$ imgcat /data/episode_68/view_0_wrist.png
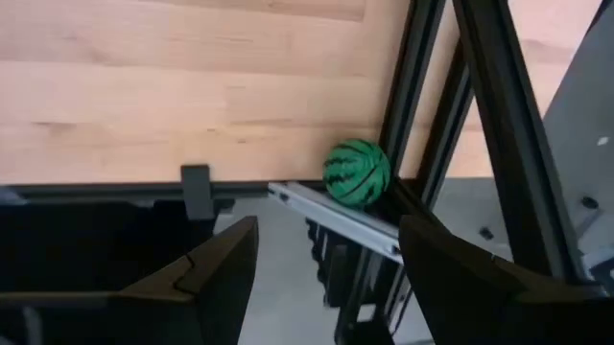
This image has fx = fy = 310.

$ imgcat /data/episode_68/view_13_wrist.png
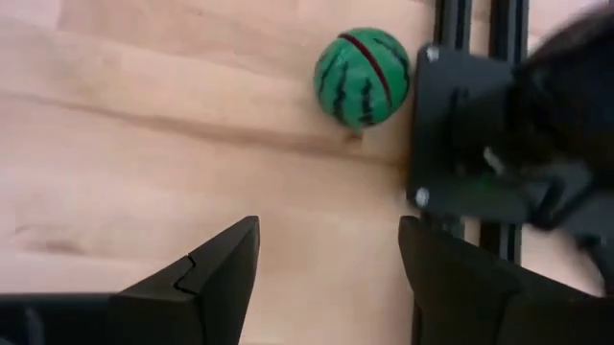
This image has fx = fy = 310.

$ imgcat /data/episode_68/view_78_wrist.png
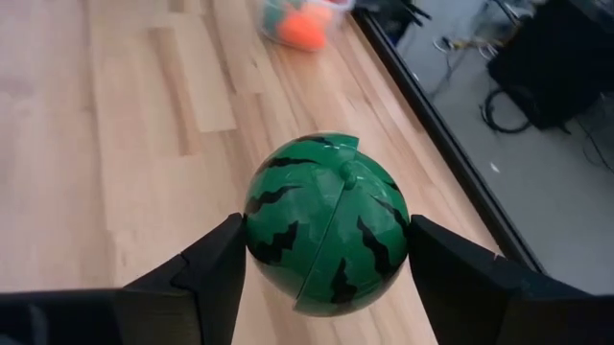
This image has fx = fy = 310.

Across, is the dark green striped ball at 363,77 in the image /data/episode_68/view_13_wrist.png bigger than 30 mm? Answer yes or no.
Yes.

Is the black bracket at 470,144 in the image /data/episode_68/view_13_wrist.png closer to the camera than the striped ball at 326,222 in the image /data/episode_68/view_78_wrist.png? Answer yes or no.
No.

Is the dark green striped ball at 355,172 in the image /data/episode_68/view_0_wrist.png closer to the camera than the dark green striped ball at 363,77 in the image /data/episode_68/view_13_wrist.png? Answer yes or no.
No.

